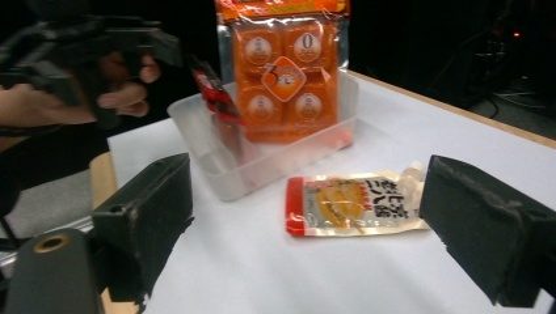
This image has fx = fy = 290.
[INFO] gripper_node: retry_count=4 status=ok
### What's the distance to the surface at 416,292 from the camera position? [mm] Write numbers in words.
Two hundred thirty-seven millimetres.

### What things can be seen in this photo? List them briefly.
Snack packets, a plastic container, a table, a hand, black gripper parts

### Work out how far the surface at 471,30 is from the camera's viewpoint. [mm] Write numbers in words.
One thousand two hundred eighty-nine millimetres.

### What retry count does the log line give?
4 retries

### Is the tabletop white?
Yes, the tabletop is white.

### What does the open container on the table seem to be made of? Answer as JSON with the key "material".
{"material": "plastic"}

